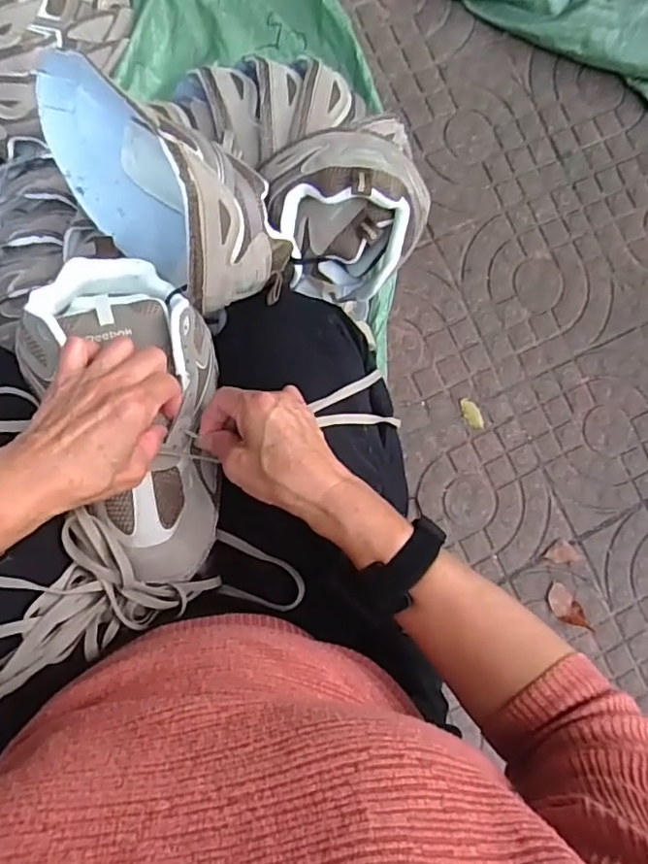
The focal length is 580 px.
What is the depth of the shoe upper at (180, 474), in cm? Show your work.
Edge pixels: (62, 269), (215, 540)
Real size ≈ 24.2 cm
Apparent size = sqrt((215 - 62)^2 + (540 - 269)^2) = 311 px
Depth = focal length * real size / apparent size = 580 * 24.2 / 311 = 45.1 cm
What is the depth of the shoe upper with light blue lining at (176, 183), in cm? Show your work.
Edge pixels: (35, 79), (284, 268)
Real size ≈ 26.3 cm
Apparent size = sqrt((284 - 35)^2 + (268 - 79)^2) = 313 px
Depth = focal length * real size / apparent size = 580 * 26.3 / 313 = 48.7 cm
